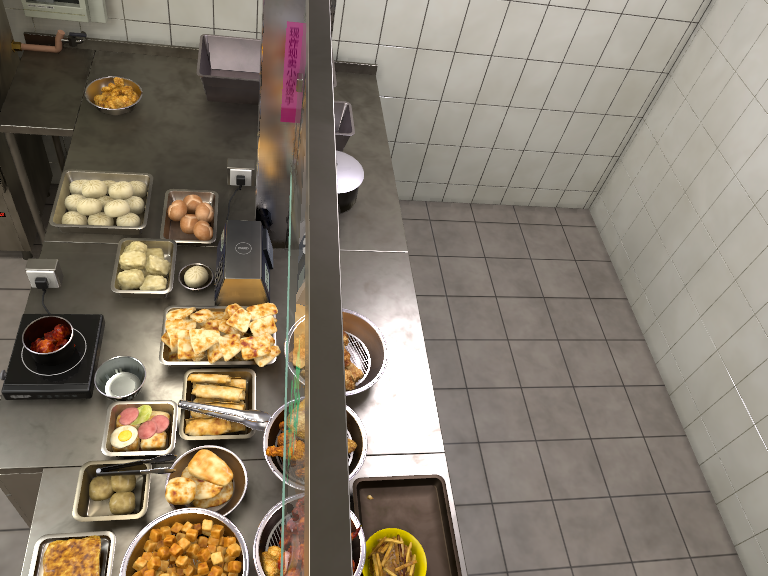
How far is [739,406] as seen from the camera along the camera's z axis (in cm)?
303.6

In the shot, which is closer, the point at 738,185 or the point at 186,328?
the point at 186,328

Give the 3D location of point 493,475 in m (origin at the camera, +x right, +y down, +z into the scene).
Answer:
(0.518, 0.886, 3.062)

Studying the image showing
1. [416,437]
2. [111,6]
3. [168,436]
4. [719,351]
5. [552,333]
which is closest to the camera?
[168,436]

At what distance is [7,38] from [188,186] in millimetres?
1157

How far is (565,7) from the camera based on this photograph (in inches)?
126.25

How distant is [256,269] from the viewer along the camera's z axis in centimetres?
219.0

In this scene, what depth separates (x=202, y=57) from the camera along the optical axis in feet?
9.701

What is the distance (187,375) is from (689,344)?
2585mm

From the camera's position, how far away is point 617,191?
4.066 metres

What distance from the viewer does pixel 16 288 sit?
3233 millimetres

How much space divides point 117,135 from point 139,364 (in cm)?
118.8

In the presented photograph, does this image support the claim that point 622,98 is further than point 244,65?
Yes

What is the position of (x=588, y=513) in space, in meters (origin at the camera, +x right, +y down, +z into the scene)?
(0.956, 1.054, 3.028)

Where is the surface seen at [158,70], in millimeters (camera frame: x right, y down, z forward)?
(-1067, -1029, 3065)

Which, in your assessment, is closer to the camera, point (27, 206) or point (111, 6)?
point (111, 6)

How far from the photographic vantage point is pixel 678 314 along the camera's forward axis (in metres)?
3.474

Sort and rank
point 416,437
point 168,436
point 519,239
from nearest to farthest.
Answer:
point 168,436, point 416,437, point 519,239

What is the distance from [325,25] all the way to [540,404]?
2623 millimetres

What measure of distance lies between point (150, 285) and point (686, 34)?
2979 mm

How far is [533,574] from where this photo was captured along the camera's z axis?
2.806m

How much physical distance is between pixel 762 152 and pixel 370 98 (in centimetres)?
183.3

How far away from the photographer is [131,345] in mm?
2139
